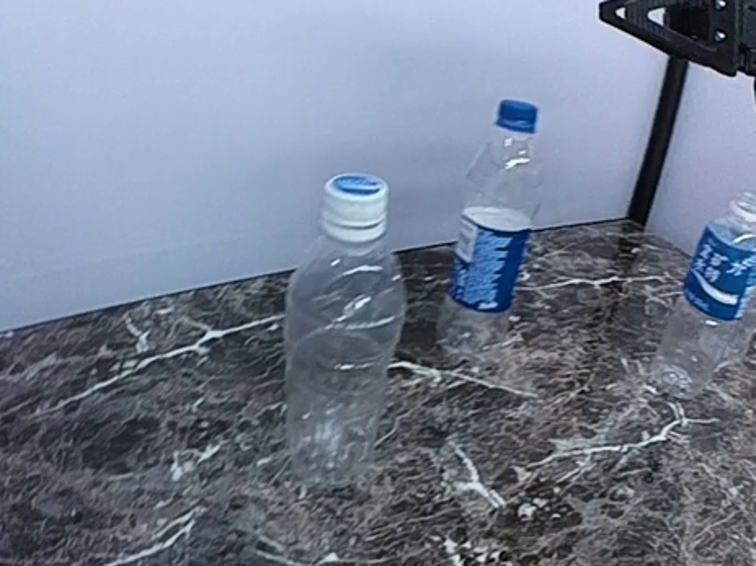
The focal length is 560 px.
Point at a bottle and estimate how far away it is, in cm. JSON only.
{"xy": [345, 296], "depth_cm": 28.2}
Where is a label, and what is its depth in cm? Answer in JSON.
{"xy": [722, 278], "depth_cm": 40.1}
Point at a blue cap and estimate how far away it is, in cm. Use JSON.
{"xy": [516, 114], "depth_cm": 37.3}
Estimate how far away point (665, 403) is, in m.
0.47
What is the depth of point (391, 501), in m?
0.37
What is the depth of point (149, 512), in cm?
35.1
